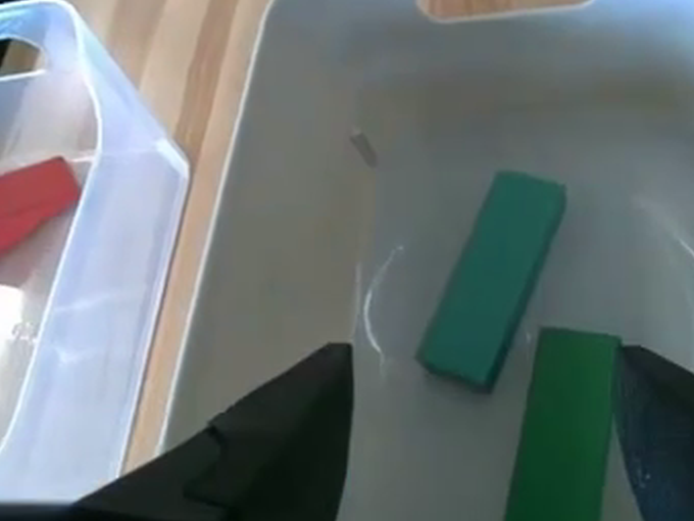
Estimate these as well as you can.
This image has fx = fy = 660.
sensor-to-tray floor seen at (674, 135) distance (centimeters): 22.0
nearer item, the spot at pixel (276, 444) vs the spot at pixel (580, 254): spot at pixel (276, 444)
nearer of the spot at pixel (390, 495) and the spot at pixel (94, 313): spot at pixel (390, 495)
